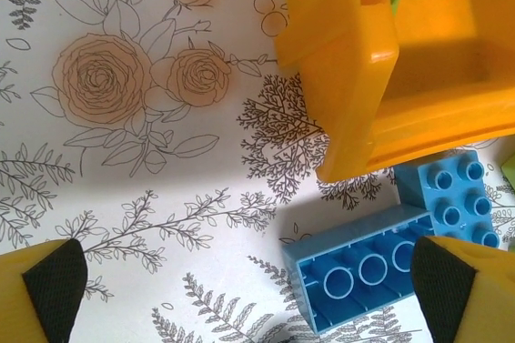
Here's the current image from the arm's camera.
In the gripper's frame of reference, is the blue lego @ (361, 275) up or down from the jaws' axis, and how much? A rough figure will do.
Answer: Down 5 centimeters
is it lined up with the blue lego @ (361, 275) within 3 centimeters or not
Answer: No
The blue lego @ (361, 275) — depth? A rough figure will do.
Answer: 14 centimeters
